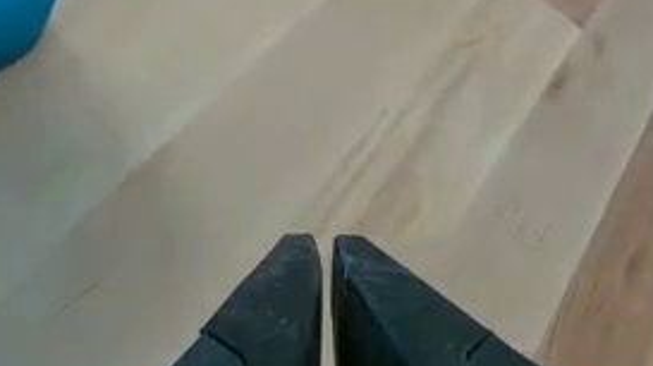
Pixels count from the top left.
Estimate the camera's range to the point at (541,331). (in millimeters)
266 millimeters
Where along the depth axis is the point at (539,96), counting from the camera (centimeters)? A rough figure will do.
32 centimeters
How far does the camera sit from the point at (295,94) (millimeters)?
276 millimeters
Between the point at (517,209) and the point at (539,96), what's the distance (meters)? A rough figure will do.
0.06 meters
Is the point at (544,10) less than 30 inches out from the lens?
yes
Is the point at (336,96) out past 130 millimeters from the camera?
yes
